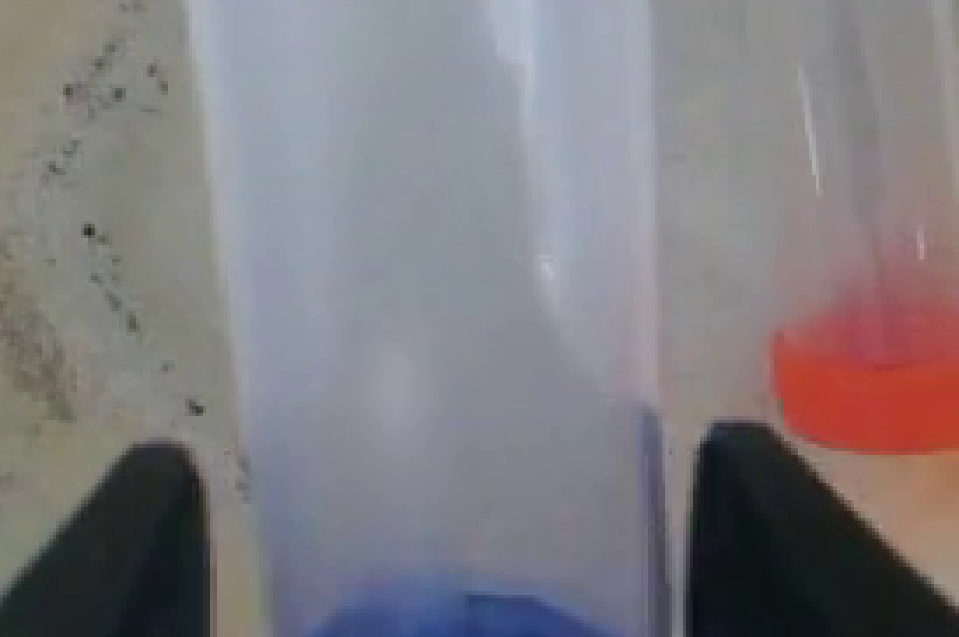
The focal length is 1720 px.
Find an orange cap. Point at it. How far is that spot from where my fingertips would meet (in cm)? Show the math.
Where the fingertips would meet: pixel (434, 566), depth ~ 12.0 cm
Orange cap: pixel (904, 379), depth ~ 25.9 cm
Forward = object depth - fingertip depth = 25.9 - 12.0 = 13.9 cm
Right of the fingertips ~ 7.0 cm
Down from the fingertips ~ 0.9 cm
Total distance = sqrt(forward**2 + right**2 + down**2) = sqrt(13.9**2 + 7.0**2 + 0.9**2) = 15.6 cm
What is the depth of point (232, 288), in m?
0.29
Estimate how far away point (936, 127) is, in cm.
26.1
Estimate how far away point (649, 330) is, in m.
0.28
